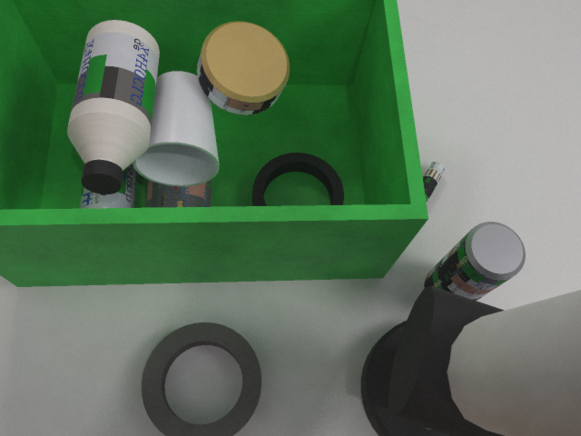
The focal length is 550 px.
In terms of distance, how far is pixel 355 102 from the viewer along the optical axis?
670 millimetres

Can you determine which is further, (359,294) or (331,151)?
(331,151)

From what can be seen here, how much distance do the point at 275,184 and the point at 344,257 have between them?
146 millimetres

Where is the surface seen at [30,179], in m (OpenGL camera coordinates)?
(-0.268, 0.040, -0.574)

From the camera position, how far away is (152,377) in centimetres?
52.1

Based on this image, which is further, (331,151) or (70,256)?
(331,151)

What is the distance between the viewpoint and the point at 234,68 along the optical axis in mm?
509

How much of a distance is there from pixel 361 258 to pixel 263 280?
115 mm

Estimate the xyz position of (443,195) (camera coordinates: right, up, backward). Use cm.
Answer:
(17.7, 2.6, -63.8)

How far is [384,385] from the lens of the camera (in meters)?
0.519

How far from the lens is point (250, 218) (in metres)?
0.430

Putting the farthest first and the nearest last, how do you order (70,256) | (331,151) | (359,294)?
(331,151), (359,294), (70,256)

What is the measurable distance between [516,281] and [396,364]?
0.222 m

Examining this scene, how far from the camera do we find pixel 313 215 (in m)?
0.434

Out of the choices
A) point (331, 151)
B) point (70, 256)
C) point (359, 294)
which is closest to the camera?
point (70, 256)

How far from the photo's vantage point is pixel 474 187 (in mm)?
645

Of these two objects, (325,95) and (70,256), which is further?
(325,95)

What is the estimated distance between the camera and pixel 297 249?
1.625 ft

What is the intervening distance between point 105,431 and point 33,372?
0.302ft

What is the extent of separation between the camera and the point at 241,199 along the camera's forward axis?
618 mm

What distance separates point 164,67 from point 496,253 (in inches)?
16.40

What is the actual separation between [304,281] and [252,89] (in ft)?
0.683

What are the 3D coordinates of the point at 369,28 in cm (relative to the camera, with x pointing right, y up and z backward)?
(8.4, 20.0, -58.4)
